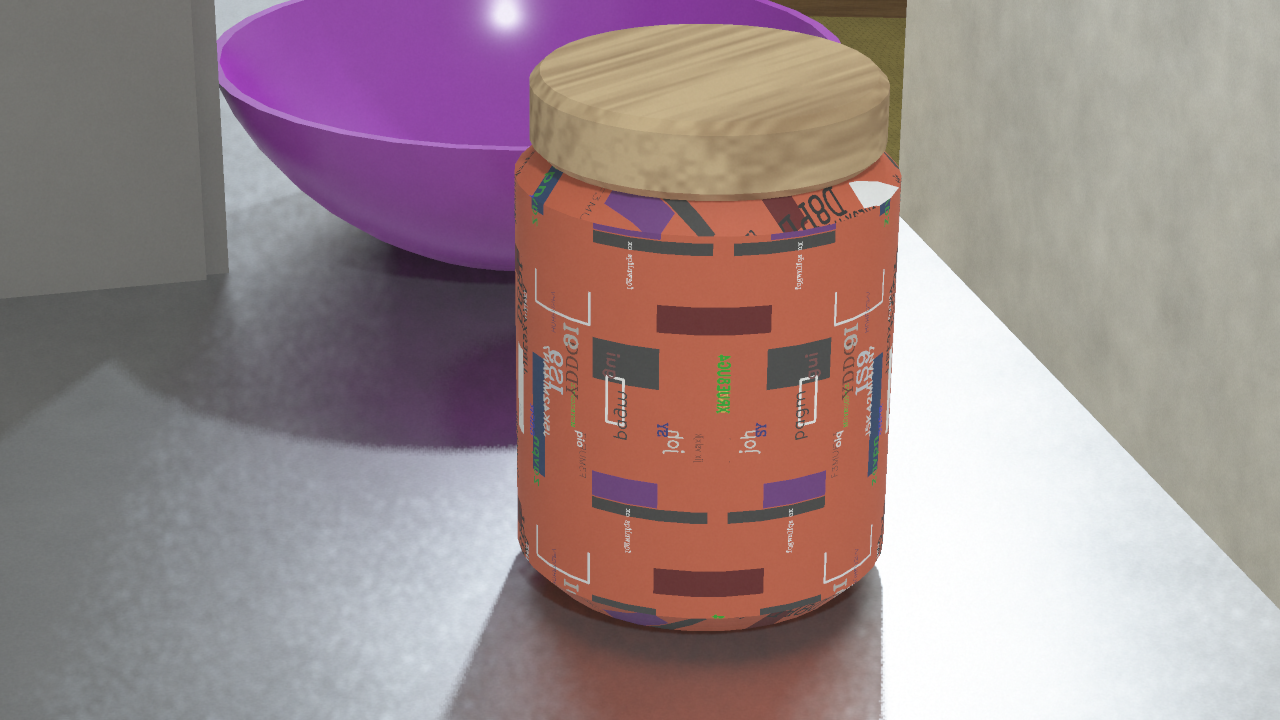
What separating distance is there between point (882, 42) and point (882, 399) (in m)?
3.734

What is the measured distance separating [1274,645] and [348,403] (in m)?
0.220

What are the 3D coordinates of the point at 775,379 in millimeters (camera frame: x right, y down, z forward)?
(25, 4, 496)

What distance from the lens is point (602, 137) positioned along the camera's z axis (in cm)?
48.6

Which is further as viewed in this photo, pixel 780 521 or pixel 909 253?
pixel 909 253

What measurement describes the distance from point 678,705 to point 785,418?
0.057 meters

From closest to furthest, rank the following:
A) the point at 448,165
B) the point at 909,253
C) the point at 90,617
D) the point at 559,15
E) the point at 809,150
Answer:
the point at 809,150
the point at 90,617
the point at 448,165
the point at 909,253
the point at 559,15

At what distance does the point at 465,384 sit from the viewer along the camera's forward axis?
24.85 inches

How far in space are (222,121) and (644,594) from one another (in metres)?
0.348

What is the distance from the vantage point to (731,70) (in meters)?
0.509

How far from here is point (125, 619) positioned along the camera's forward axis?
0.523 metres

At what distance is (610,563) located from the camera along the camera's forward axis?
514 millimetres

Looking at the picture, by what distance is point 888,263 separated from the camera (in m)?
0.509

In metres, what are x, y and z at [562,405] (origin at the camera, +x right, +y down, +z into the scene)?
(-0.015, 0.009, 0.509)

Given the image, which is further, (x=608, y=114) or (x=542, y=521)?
(x=542, y=521)

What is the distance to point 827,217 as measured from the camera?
49.0 centimetres

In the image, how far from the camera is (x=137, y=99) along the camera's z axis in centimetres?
66.9
